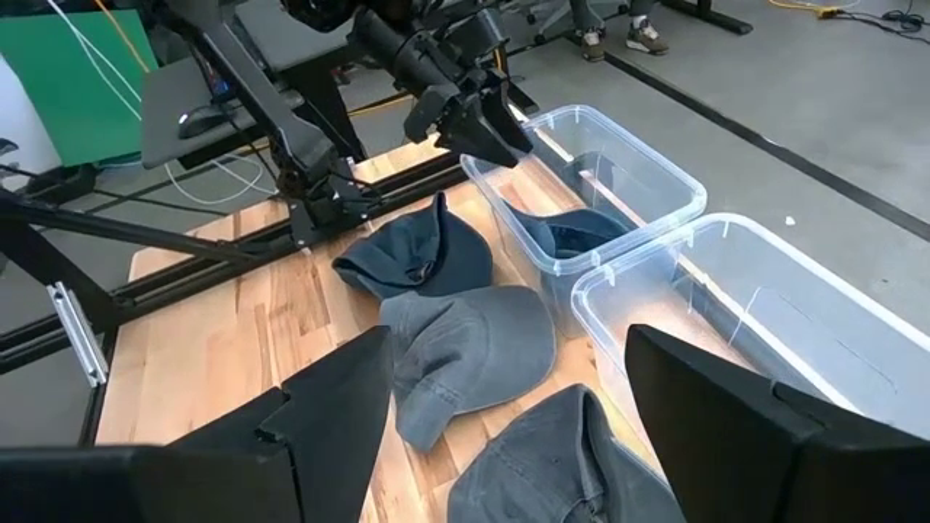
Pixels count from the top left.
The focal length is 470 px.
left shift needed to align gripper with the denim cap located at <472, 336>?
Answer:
yes
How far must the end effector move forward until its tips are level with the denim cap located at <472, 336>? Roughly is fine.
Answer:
About 35 cm.
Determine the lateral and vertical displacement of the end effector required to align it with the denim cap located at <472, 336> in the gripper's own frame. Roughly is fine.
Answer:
Left 1 cm; down 20 cm.
